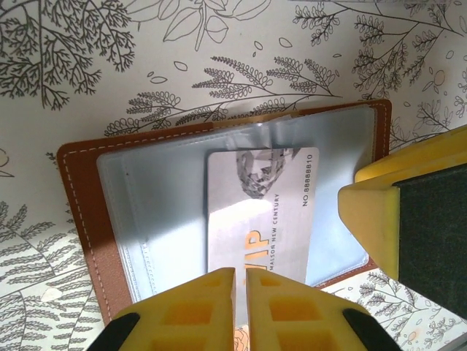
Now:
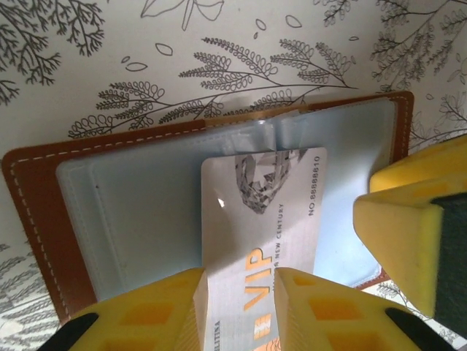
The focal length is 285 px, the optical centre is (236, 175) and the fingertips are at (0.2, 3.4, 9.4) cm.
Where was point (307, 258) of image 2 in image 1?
[301, 244]
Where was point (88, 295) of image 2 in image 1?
[117, 265]
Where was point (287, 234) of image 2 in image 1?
[282, 220]
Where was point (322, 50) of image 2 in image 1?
[310, 65]
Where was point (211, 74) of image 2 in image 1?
[218, 86]
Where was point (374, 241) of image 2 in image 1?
[354, 224]
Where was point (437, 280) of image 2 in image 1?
[399, 248]
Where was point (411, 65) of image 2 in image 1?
[388, 77]
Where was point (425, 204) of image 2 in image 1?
[388, 187]
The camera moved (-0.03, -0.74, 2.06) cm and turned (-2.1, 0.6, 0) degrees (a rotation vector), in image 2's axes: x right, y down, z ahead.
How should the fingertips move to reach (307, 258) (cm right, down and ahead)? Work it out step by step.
In image 1: (301, 244)
Lens distortion: small
Without the rotation = (301, 244) rotated by (2.1, -0.6, 0) degrees = (297, 233)
Parallax in y = 233 - 258 = -25 px
Pixels from centre = 233 - 175 = 58 px
Depth = (focal length * move down - pixels from centre * move ahead) / parallax = (285 * (-0.74) - 58 * 2.06) / (-25) = (-210.9 - 119.48) / (-25) = -330.38 / (-25) = 13.2 cm
Right of the camera = (x - centre x) * depth / focal length = (307 - 236) * 13.2 / 285 = 3.3 cm
Down from the camera = (y - centre y) * depth / focal length = (258 - 175) * 13.2 / 285 = 3.8 cm
Offset = (right, down, depth) - fingertips = (3.3, 3.8, 13.2) - (0.2, 3.4, 9.4) = (3.1, 0.4, 3.8) cm
Would the fingertips close on that exact spot? no
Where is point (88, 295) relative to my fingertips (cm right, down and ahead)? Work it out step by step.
In image 1: (117, 265)
Lens distortion: small
Without the rotation = (117, 265) rotated by (2.1, -0.6, 0) degrees = (115, 254)
Parallax in y = 254 - 295 = -41 px
Pixels from centre = 254 - 175 = 79 px
Depth = (focal length * move down - pixels from centre * move ahead) / parallax = (285 * (-0.74) - 79 * 2.06) / (-41) = (-210.9 - 162.74) / (-41) = -373.64 / (-41) = 9.1 cm
Right of the camera = (x - centre x) * depth / focal length = (88 - 236) * 9.1 / 285 = -4.7 cm
Down from the camera = (y - centre y) * depth / focal length = (295 - 175) * 9.1 / 285 = 3.8 cm
Offset = (right, down, depth) - fingertips = (-4.7, 3.8, 9.1) - (0.2, 3.4, 9.4) = (-4.9, 0.4, -0.3) cm
Would the fingertips close on that exact spot? maybe
